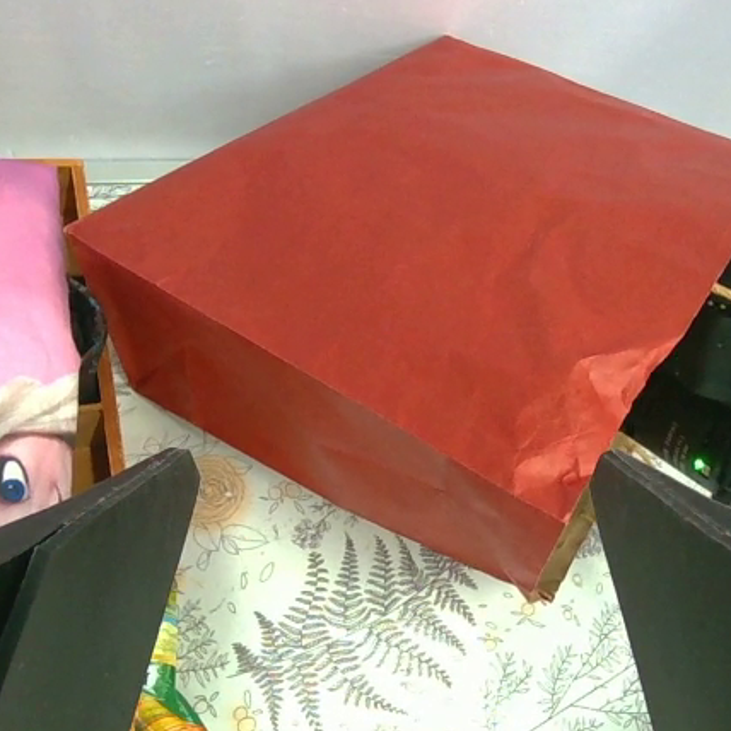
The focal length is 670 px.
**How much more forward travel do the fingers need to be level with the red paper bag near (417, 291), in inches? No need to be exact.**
5 inches

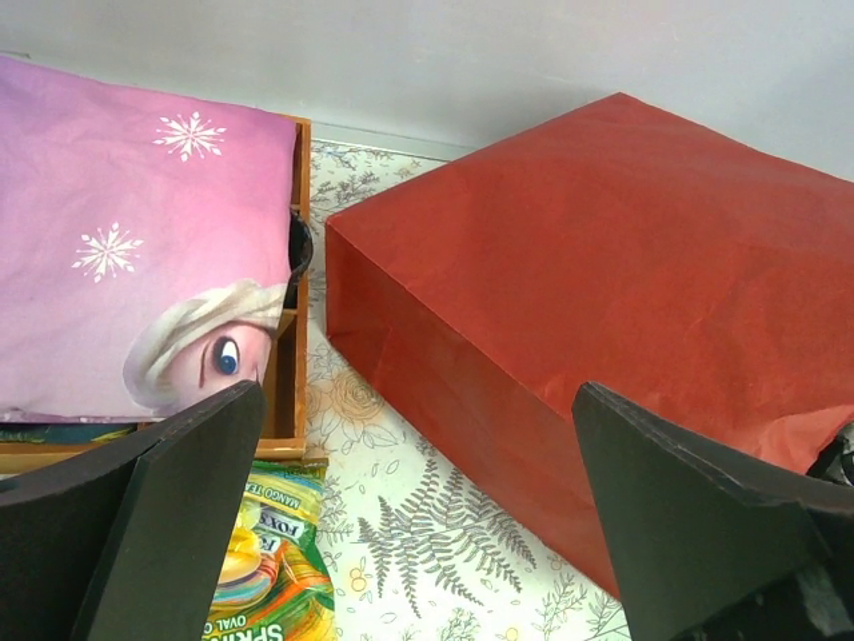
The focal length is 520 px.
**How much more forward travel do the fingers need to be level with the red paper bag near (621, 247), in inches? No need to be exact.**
6 inches

